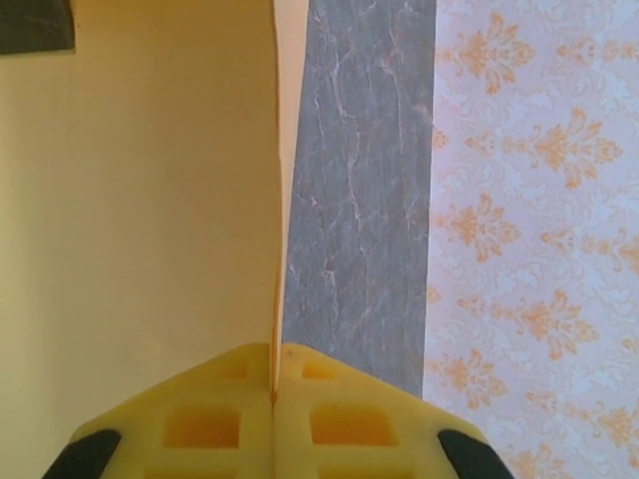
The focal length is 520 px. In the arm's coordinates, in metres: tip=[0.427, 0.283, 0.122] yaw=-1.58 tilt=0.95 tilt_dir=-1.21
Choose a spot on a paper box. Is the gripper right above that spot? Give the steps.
Paper box: at (102, 207)
Going straight down, the gripper lands at: (34, 272)
Error right in the image ≈ 0.016 m
Error up in the image ≈ 0.017 m
Image right, in the arm's axes = (cos(yaw), sin(yaw)) = (cos(-1.58), sin(-1.58)) = (-0.009, -1.000)
Image up, in the arm's axes = (-sin(yaw), cos(yaw)) = (1.000, -0.009)
Move = error right × image right + error up × image up = 0.016 × (-0.009, -1.000) + 0.017 × (1.000, -0.009) = (0.017, -0.016) m
New position = tip + move = (0.427, 0.283) + (0.017, -0.016) = (0.444, 0.267) m
Length of the move = √(0.017² + (-0.016)²) = 0.023 m
Lined up (within 0.02 m)? 0.023 ≥ 0.02, so no
